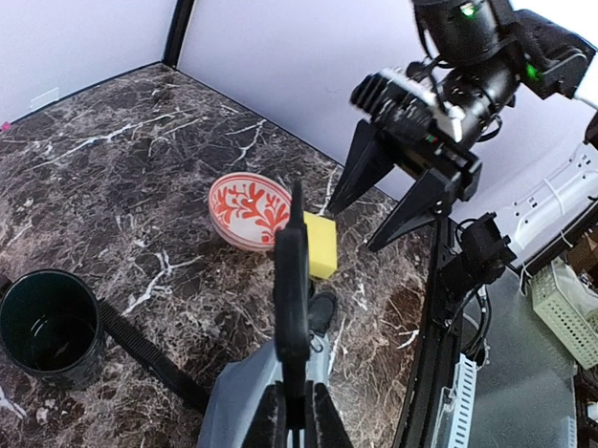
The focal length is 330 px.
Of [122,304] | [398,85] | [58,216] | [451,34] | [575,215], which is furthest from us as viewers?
[575,215]

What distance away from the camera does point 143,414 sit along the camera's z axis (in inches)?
9.56

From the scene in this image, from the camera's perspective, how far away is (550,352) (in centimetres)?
54.3

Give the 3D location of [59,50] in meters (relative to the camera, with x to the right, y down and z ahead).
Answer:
(-0.411, -0.302, 0.405)

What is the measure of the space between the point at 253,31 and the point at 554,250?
2.740ft

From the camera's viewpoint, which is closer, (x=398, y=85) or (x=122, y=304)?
(x=398, y=85)

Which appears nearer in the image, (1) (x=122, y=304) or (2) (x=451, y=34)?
(2) (x=451, y=34)

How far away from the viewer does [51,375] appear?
165 mm

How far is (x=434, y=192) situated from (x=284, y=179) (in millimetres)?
356

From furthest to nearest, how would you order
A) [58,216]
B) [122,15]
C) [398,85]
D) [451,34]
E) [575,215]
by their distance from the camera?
[575,215], [122,15], [58,216], [451,34], [398,85]

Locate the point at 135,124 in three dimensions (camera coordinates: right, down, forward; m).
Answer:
(-0.270, -0.165, 0.481)

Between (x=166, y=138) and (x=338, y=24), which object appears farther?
(x=338, y=24)

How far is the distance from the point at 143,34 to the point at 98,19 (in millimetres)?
147

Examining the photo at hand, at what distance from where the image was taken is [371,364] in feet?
1.24

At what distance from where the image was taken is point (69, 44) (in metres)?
0.42

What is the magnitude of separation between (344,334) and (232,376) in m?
0.18

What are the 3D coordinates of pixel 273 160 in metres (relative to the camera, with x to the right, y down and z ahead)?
(-0.044, -0.109, 0.560)

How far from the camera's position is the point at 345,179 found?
255 millimetres

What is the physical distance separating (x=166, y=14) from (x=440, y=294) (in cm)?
80.2

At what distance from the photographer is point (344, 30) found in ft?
1.82

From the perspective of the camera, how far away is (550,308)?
56.5 cm

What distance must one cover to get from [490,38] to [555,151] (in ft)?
1.63

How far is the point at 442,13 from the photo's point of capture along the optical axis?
0.591 feet
